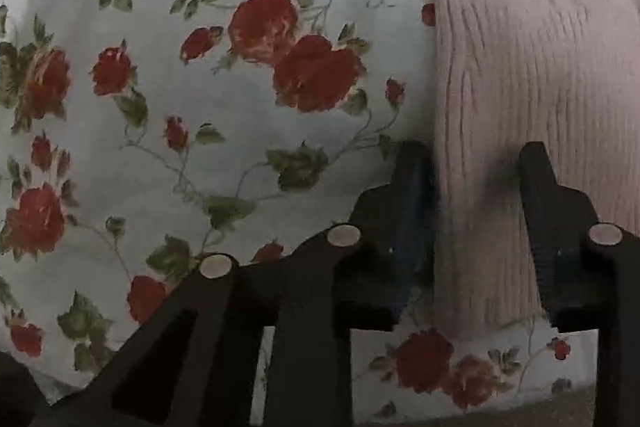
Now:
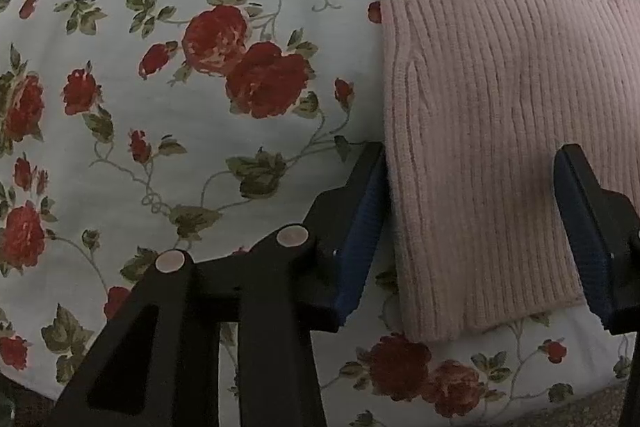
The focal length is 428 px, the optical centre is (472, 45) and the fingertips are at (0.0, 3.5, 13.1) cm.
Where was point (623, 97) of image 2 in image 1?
out of view
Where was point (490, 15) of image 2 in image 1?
[538, 30]
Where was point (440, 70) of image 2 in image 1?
[490, 80]
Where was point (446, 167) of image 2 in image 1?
[486, 174]
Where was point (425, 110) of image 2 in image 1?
[475, 119]
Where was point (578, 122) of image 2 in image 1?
[605, 139]
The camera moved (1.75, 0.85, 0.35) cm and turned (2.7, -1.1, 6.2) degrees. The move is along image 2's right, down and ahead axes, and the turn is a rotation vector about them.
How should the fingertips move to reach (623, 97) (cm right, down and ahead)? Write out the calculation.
In image 1: out of view, so can't triangulate
Depth ≈ 14.2 cm
Right of the camera ≈ 5.3 cm
Down from the camera ≈ 1.8 cm
Offset = (right, down, depth) - fingertips = (5.3, 1.8, 14.2) - (0.0, 3.5, 13.1) = (5.3, -1.7, 1.1) cm
Would the fingertips close on that exact spot? no
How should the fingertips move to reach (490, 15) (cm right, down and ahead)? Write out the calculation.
In image 1: (538, 30)
Lens distortion: small
Corrected for the turn = (538, 30) rotated by (-2.7, 1.1, -6.2) degrees = (545, 43)
Disparity in x = 545 - 490 = 55 px
Pixels from centre = 545 - 472 = 73 px
Depth = (focal length × move right - pixels from centre × move ahead) / disparity = (428 × 1.75 - 73 × 0.35) / 55 = (749 - 25.55) / 55 = 723.45 / 55 = 13.2 cm
Right of the camera = (x - centre x) × depth / focal length = (490 - 472) × 13.2 / 428 = 0.6 cm
Down from the camera = (y - centre y) × depth / focal length = (15 - 45) × 13.2 / 428 = -0.9 cm
Offset = (right, down, depth) - fingertips = (0.6, -0.9, 13.2) - (0.0, 3.5, 13.1) = (0.6, -4.4, 0.1) cm
Would the fingertips close on that exact spot? no
